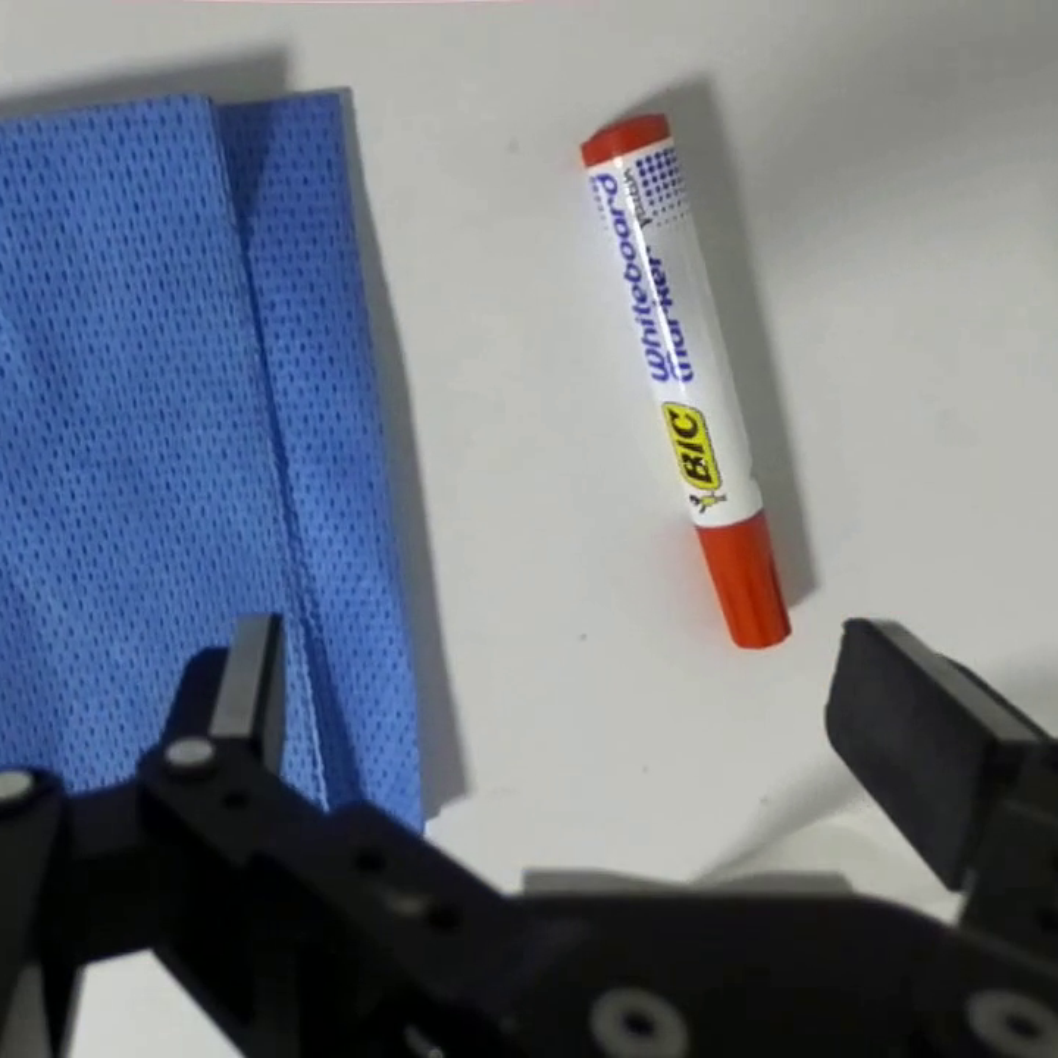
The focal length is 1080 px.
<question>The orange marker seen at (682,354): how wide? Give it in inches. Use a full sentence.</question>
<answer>The physical width of the orange marker seen at (682,354) comes out to 0.7in.</answer>
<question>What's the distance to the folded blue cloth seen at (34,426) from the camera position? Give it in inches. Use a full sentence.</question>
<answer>The range from the camera to the folded blue cloth seen at (34,426) is 10.0in.</answer>
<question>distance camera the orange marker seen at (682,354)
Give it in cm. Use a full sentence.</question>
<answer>Relative to the camera, the orange marker seen at (682,354) sits at a depth of 25.4cm.</answer>
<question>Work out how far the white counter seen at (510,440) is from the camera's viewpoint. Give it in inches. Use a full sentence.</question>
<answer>The camera is separated from the white counter seen at (510,440) by 10.8in.</answer>
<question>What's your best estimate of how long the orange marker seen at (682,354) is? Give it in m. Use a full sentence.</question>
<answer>The longest side of the orange marker seen at (682,354) is approximately 0.136m.</answer>
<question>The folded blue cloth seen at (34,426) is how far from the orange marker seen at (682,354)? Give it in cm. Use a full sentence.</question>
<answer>A string stretched from the orange marker seen at (682,354) to the folded blue cloth seen at (34,426) would measure 15.4cm.</answer>
